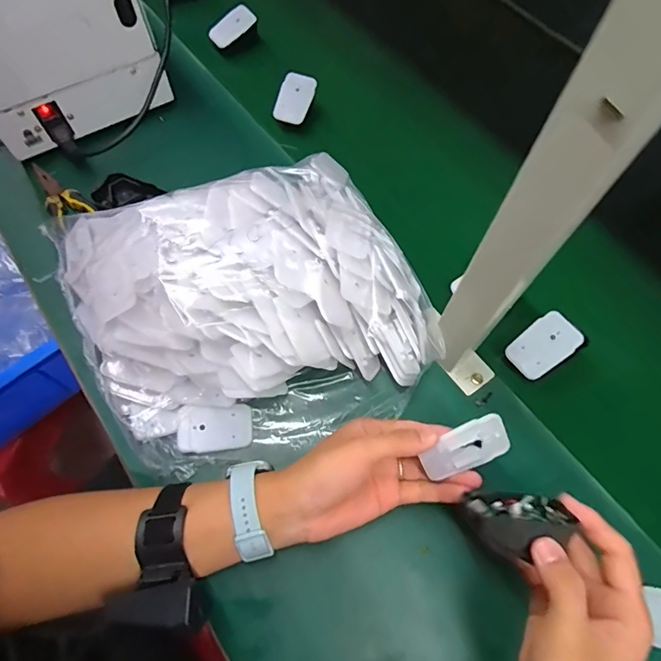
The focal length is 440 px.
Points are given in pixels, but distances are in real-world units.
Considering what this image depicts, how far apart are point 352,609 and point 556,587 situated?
0.590ft

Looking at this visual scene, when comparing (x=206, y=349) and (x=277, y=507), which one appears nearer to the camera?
(x=277, y=507)

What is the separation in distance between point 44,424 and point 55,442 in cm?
3.6

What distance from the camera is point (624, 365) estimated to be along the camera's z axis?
2.165ft

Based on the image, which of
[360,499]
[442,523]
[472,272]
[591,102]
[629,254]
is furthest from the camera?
[629,254]

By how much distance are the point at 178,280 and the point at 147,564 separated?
0.221 meters

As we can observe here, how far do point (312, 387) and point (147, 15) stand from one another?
453 mm

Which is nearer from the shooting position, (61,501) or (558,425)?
(61,501)

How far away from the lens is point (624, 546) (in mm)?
287

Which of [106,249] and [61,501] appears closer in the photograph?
[61,501]

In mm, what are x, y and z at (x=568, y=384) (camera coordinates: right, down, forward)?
(375, 84, 701)

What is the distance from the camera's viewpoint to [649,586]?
1.213ft

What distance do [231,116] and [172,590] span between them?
56.7cm

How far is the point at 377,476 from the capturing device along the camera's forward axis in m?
0.372

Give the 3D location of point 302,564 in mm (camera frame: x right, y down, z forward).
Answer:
(-25, 205, 388)

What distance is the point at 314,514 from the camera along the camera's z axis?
34.1 cm

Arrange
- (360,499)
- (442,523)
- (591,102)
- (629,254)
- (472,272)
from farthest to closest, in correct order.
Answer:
1. (629,254)
2. (442,523)
3. (360,499)
4. (472,272)
5. (591,102)

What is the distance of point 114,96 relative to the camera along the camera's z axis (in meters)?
0.543

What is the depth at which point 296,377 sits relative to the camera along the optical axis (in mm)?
448

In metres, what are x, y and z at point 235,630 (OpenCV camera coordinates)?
(-0.076, 0.240, 0.356)

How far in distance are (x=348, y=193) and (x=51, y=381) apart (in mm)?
501

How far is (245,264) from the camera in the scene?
0.385 metres

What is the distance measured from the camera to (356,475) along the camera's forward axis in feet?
1.092
